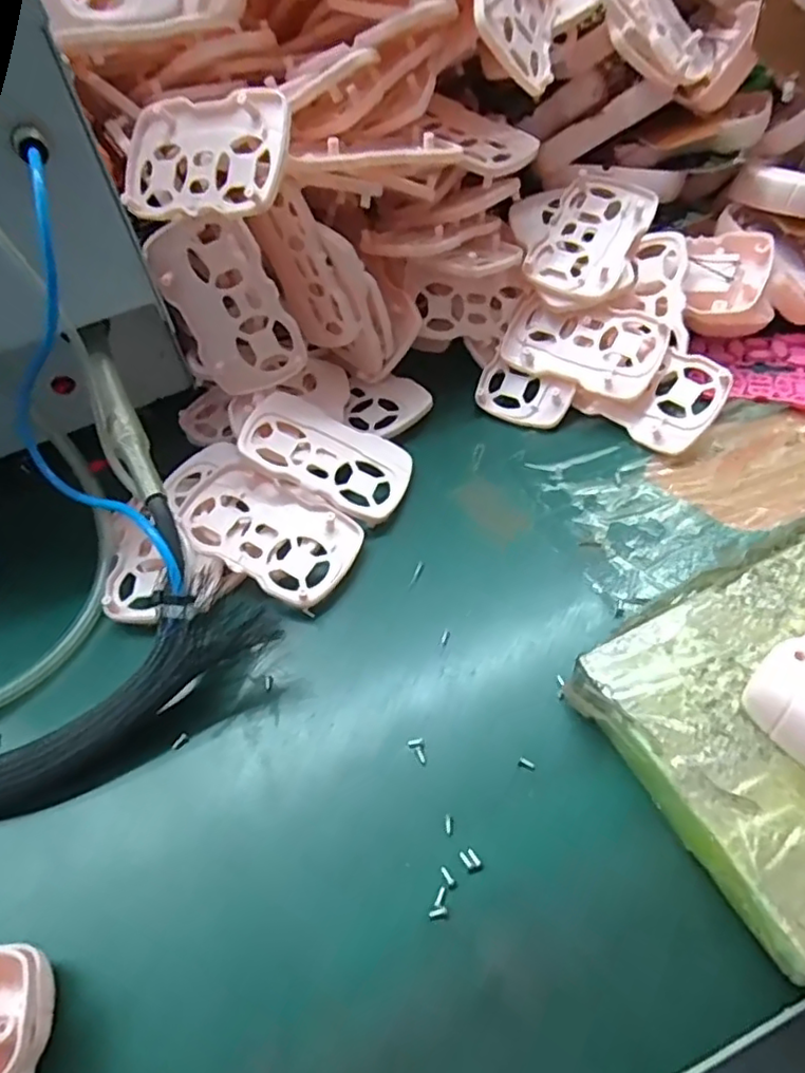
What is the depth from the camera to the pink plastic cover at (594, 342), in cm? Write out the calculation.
Opposite edges: (511, 319), (661, 365)
Physical span parallel to the image plane ≈ 9.0 cm
Span in the image = sqrt((661 - 511)^2 + (365 - 319)^2) = 157 px
Focal length ≈ 650 px
Distance from the camera = focal length * physical span / span in the image = 650 * 9.0 / 157 = 37.3 cm
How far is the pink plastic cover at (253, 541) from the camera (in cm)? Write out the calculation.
Opposite edges: (171, 475), (345, 576)
Physical span parallel to the image plane ≈ 10.1 cm
Span in the image = sqrt((345 - 171)^2 + (576 - 475)^2) = 201 px
Distance from the camera = focal length * physical span / span in the image = 650 * 10.1 / 201 = 32.7 cm
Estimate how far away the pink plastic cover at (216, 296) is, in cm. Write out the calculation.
Opposite edges: (186, 218), (270, 389)
Physical span parallel to the image plane ≈ 9.6 cm
Span in the image = sqrt((270 - 186)^2 + (389 - 218)^2) = 191 px
Distance from the camera = focal length * physical span / span in the image = 650 * 9.6 / 191 = 32.7 cm
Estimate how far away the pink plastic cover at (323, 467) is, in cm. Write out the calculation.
Opposite edges: (248, 416), (403, 497)
Physical span parallel to the image plane ≈ 9.3 cm
Span in the image = sqrt((403 - 248)^2 + (497 - 416)^2) = 175 px
Distance from the camera = focal length * physical span / span in the image = 650 * 9.3 / 175 = 34.5 cm
